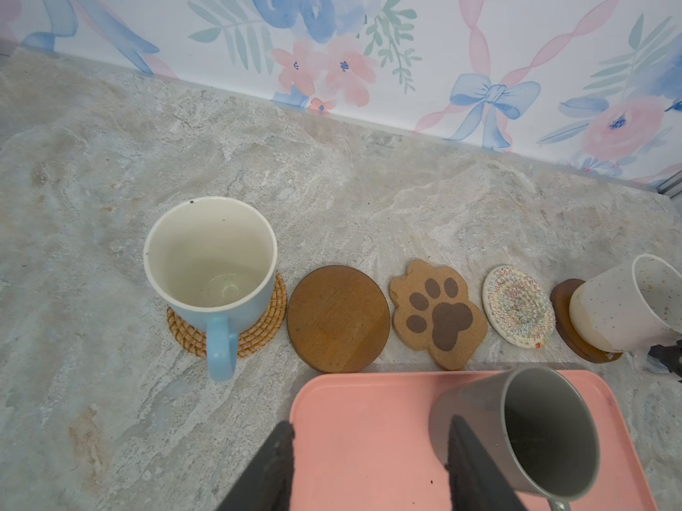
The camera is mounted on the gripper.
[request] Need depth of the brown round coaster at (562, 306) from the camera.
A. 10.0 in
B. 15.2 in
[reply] B
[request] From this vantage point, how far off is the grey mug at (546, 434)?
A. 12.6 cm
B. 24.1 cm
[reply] B
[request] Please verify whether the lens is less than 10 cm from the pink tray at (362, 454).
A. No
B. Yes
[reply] A
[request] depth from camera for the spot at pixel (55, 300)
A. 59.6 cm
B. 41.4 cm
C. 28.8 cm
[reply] C
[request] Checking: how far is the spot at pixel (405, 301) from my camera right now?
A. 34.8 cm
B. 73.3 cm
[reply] A
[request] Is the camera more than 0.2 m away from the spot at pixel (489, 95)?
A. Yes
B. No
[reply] A
